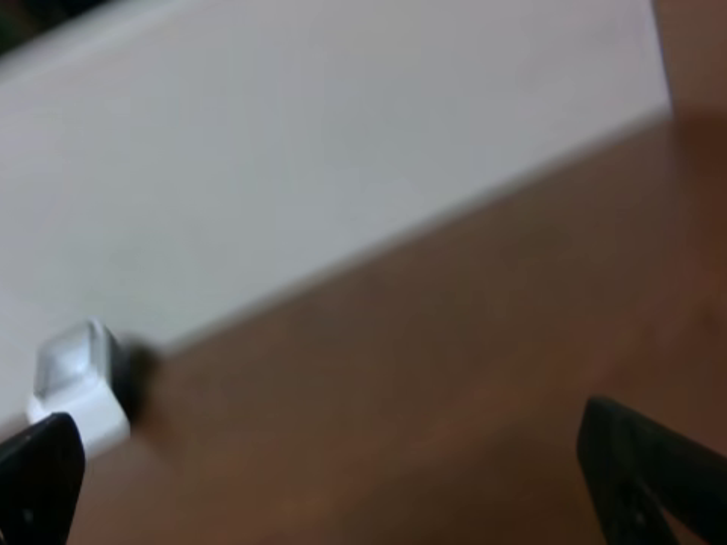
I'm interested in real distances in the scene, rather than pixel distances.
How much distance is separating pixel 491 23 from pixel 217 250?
0.417 m

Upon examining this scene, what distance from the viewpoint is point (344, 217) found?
0.616 m

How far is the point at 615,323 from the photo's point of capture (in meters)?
0.388

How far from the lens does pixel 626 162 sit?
609mm

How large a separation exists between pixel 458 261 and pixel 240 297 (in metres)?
0.276

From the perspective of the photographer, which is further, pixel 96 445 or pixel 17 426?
pixel 17 426

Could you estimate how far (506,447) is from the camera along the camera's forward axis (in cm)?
32.6

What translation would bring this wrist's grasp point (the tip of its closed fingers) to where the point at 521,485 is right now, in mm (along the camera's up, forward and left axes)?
(-92, 206, -102)

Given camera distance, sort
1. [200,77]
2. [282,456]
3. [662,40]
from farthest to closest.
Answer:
[662,40] → [200,77] → [282,456]

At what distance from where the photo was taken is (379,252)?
2.114ft

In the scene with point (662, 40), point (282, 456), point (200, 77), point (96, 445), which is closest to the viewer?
point (282, 456)

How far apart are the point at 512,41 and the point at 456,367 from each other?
0.401 metres

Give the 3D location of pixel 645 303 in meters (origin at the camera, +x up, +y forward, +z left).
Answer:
(-0.024, 0.396, -0.215)

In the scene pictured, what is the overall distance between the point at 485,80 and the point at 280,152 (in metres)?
0.257

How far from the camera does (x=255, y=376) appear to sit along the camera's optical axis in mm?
504

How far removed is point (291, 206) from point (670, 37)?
496 mm

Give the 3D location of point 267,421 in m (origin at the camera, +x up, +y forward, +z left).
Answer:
(-0.133, 0.434, 0.087)

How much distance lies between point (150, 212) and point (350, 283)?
25.4 cm

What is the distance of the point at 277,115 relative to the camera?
555 millimetres

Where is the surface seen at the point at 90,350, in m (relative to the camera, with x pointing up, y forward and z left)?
(-0.087, 0.519, 0.304)

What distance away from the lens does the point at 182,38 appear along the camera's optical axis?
505 millimetres

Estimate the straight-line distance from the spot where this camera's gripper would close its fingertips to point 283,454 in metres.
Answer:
0.322

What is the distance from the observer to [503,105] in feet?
2.007

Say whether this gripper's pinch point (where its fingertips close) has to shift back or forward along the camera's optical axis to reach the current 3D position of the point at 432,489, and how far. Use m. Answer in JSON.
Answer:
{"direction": "forward", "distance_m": 0.223}

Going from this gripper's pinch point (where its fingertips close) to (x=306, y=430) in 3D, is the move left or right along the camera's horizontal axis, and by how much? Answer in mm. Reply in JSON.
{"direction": "left", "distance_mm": 39}

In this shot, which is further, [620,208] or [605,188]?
[605,188]

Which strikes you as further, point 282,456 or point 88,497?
point 88,497
